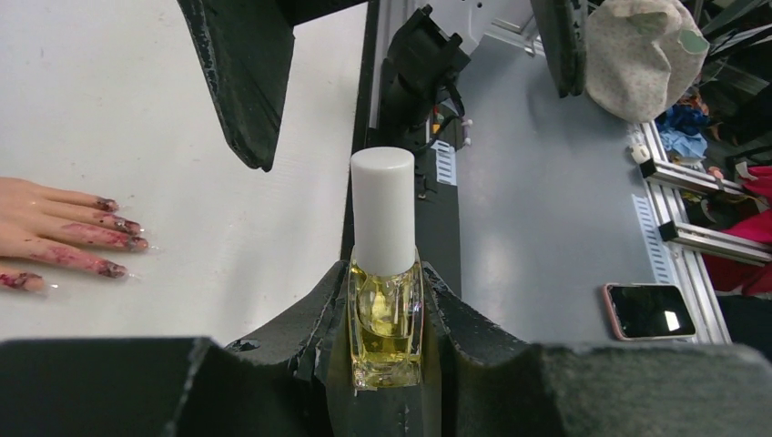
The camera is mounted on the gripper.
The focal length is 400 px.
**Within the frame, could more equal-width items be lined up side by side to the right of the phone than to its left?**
no

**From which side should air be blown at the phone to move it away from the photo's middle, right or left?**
left

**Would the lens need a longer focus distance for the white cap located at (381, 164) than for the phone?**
no

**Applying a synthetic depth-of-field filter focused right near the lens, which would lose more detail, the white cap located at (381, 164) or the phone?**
the phone

